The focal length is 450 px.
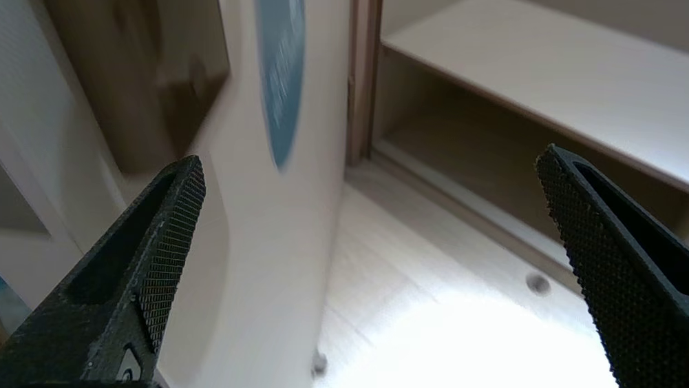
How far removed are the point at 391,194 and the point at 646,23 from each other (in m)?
0.768

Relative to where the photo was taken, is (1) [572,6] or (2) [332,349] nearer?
(2) [332,349]

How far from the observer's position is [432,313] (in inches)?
42.22

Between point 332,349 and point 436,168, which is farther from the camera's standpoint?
point 436,168

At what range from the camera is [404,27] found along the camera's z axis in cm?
112.9

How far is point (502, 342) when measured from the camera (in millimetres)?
1035

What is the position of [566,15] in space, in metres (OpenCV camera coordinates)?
(0.588, -0.474, 1.196)

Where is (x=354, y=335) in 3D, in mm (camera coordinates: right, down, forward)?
(18, 321, 1026)

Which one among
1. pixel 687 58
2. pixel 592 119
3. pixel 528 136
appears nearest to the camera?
pixel 592 119

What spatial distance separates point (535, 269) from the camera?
116.4 cm

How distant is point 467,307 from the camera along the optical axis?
3.571 ft

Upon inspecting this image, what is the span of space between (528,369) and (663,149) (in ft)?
1.743

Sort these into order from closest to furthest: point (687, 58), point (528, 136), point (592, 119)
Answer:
point (592, 119) < point (687, 58) < point (528, 136)

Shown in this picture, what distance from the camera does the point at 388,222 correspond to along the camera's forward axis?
1.239 metres

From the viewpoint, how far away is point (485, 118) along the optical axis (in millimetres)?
1437

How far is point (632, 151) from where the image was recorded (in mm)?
860

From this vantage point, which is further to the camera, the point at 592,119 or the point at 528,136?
the point at 528,136

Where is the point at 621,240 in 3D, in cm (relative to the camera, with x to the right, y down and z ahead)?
(5.9, 1.0, 9.8)

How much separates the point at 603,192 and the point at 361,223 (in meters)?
1.119

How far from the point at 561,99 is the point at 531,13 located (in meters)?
0.374

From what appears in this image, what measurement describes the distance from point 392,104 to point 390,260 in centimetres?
44.5

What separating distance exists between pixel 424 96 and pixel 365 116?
0.257 metres

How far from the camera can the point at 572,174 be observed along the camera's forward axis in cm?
12.0
